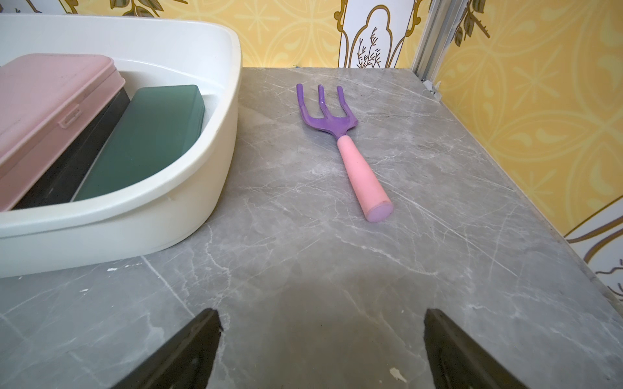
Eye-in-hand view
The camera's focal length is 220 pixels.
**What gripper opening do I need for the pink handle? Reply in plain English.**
Approximately 2.3cm.

